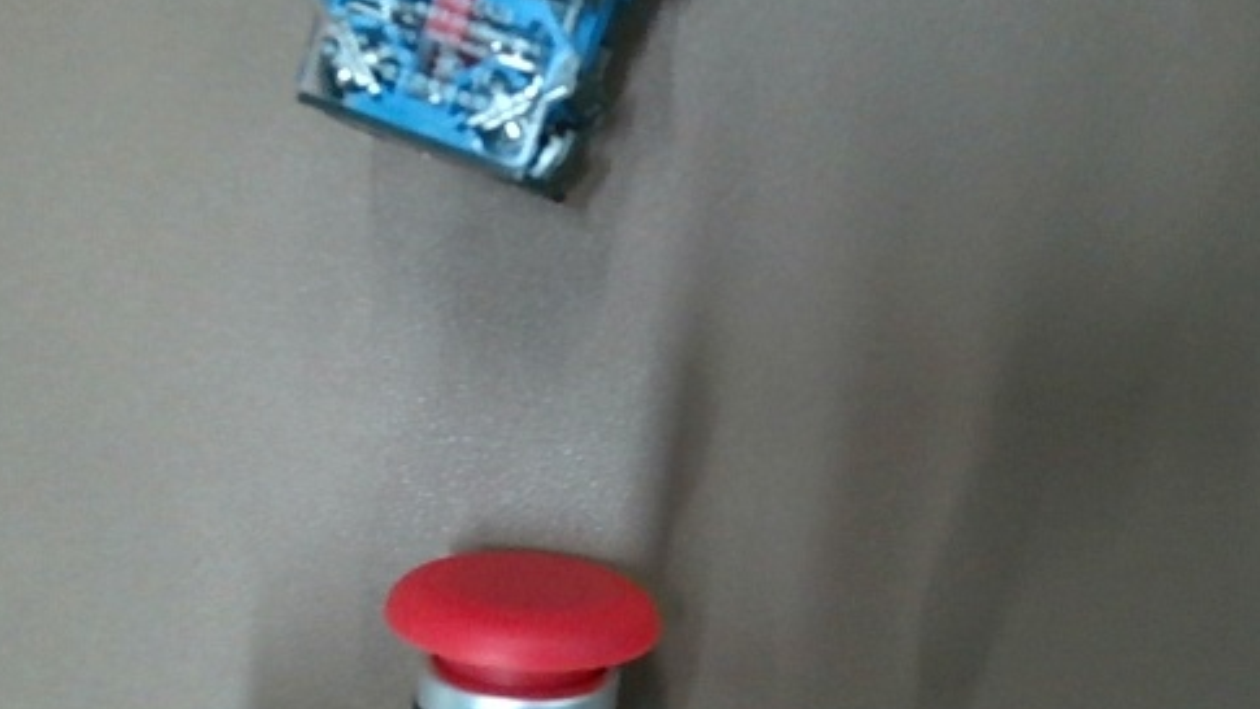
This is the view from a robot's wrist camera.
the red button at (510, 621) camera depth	5 in
